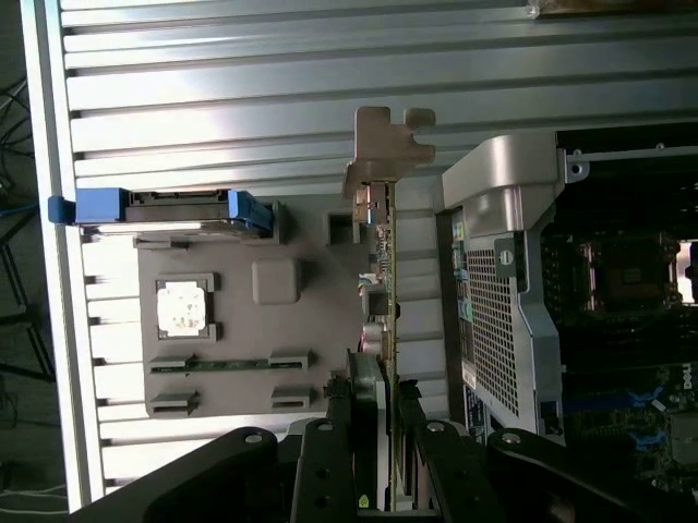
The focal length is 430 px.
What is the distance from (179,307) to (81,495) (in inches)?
8.74

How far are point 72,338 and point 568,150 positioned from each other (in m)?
0.458

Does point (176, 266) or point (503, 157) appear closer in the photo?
point (503, 157)

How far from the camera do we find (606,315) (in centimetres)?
40.0

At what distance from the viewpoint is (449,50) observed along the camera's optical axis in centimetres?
41.8

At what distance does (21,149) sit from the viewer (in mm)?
1313

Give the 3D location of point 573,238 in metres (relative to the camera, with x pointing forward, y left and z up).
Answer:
(0.399, -0.211, 0.027)

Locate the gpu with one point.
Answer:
[382, 251]

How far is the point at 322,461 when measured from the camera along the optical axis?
0.098 meters

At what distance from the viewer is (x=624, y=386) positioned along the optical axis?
1.320 feet

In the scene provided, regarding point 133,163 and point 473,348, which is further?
point 133,163

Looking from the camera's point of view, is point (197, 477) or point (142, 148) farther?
point (142, 148)

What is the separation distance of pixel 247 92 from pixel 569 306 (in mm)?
371

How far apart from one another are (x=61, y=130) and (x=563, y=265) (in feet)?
1.643

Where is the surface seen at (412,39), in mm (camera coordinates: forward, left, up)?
(418, -64, 223)

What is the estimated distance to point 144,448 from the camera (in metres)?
0.420

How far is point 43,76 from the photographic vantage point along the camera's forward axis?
418mm

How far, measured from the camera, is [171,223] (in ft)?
0.860
